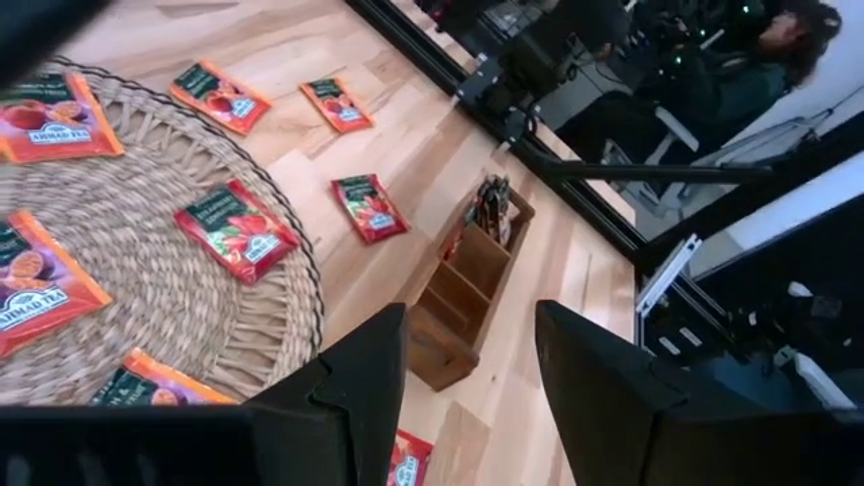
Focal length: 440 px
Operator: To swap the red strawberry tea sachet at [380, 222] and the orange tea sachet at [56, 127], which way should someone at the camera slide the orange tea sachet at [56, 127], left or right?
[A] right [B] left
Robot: A
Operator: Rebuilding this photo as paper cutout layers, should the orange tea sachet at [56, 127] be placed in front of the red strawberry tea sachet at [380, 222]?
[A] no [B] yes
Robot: B
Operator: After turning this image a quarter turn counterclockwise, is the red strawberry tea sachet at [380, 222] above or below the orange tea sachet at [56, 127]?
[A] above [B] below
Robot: A
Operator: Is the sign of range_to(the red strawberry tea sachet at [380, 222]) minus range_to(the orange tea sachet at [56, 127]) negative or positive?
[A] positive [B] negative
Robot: A
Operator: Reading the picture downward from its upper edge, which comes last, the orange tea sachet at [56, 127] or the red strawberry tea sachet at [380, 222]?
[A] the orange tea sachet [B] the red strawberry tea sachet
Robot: B
